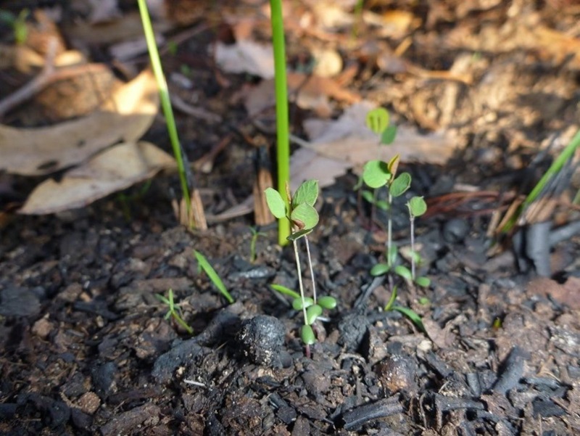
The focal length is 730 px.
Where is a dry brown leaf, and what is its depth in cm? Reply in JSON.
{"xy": [98, 178], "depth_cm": 27.5}
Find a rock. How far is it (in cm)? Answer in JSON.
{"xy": [262, 339], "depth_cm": 20.7}
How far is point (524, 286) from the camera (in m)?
0.237
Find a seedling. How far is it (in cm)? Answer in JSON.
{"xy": [299, 231], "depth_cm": 19.6}
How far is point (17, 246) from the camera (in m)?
0.264
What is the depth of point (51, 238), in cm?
26.8
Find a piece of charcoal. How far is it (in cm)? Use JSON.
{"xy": [371, 412], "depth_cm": 20.1}
